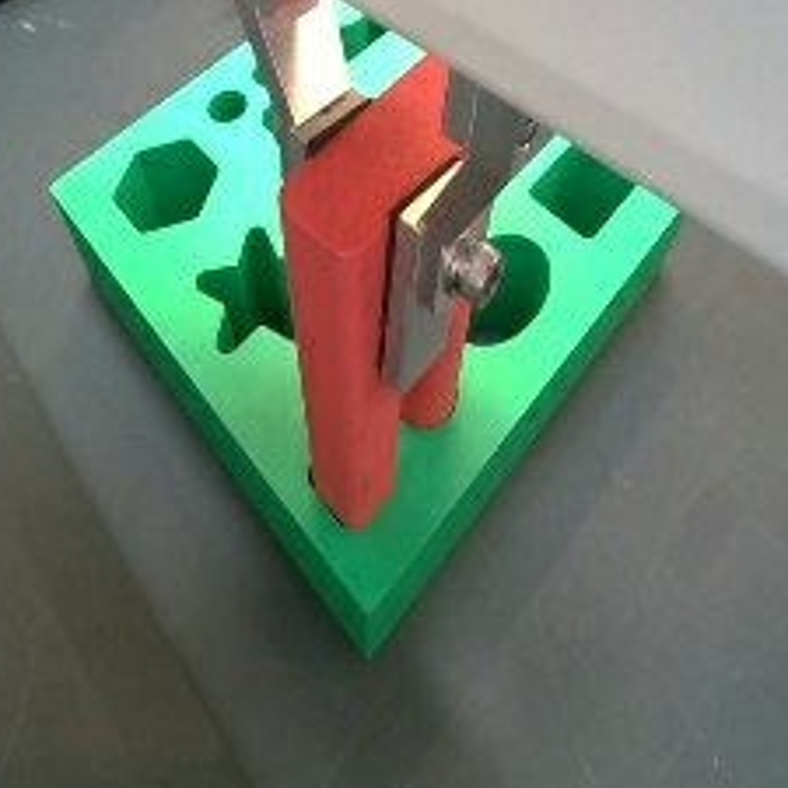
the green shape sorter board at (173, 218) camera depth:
32 cm
